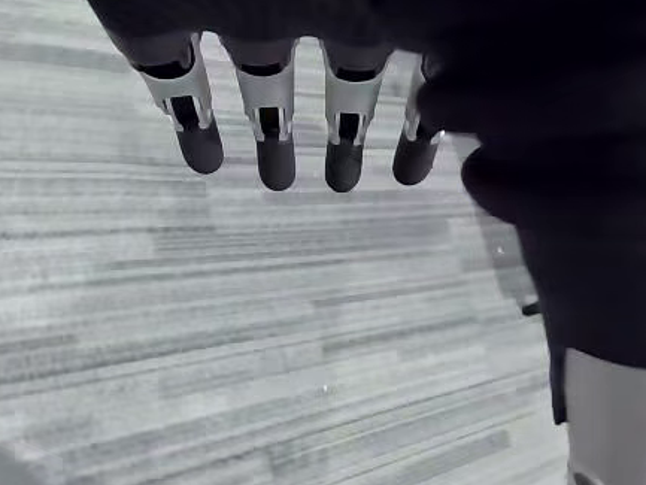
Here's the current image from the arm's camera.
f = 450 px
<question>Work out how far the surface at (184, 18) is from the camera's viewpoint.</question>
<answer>That's 9.0 centimeters.</answer>
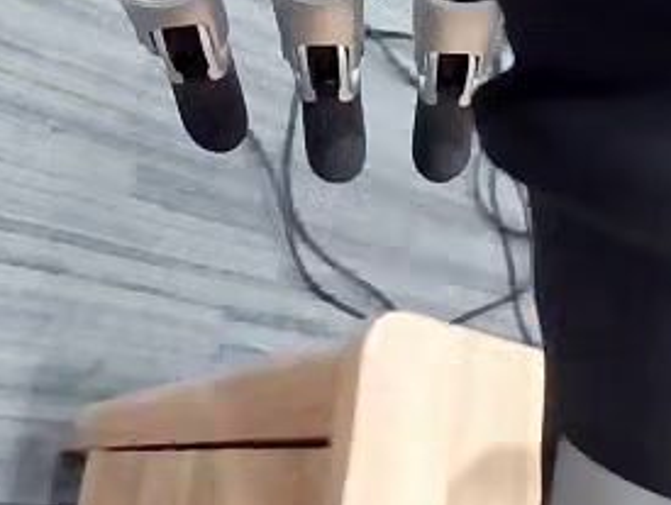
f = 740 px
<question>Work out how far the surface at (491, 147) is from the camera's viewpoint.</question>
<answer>That's 6.7 centimeters.</answer>
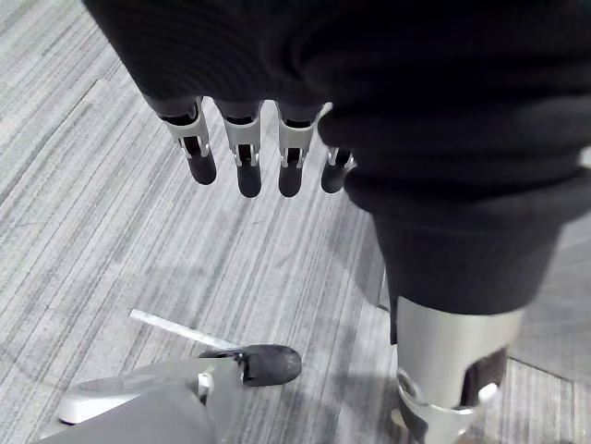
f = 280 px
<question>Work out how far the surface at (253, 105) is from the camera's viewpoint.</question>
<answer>That's 9.8 centimeters.</answer>
